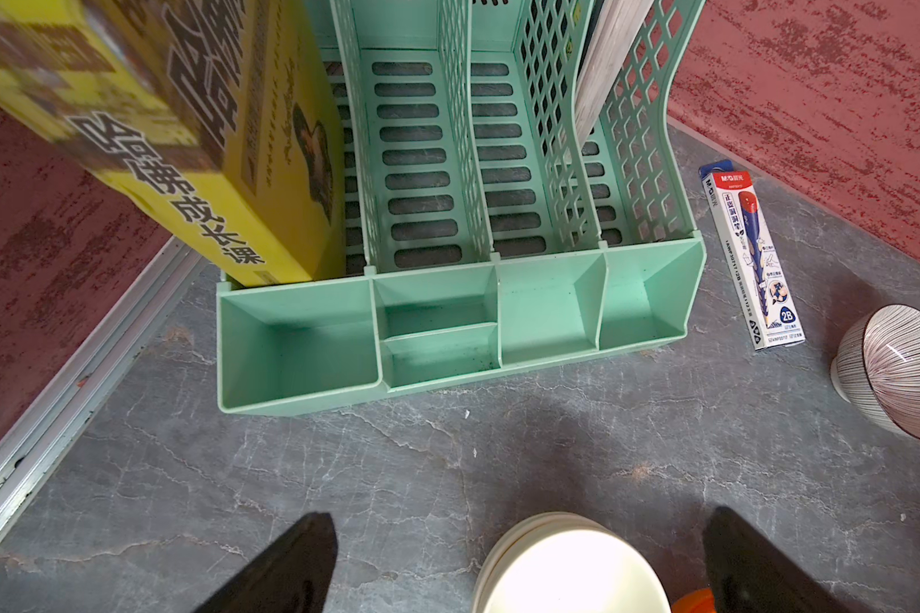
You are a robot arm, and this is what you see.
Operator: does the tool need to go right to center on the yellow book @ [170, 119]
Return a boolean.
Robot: false
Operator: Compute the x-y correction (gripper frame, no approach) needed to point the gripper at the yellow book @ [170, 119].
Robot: left 10.4 cm, up 8.4 cm
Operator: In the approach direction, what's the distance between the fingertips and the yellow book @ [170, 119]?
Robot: 6.4 cm
